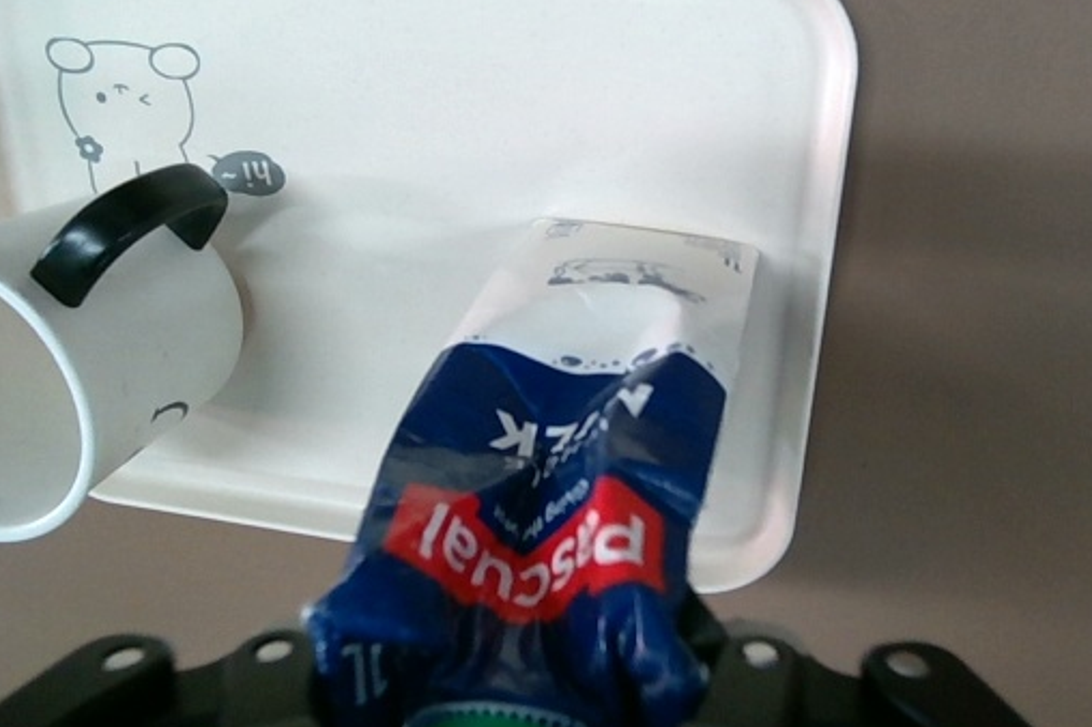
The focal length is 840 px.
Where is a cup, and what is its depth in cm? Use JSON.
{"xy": [67, 345], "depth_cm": 22.4}
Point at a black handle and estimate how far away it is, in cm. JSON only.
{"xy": [181, 198], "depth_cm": 25.1}
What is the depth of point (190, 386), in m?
0.279
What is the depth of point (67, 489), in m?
0.258
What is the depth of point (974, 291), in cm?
26.2
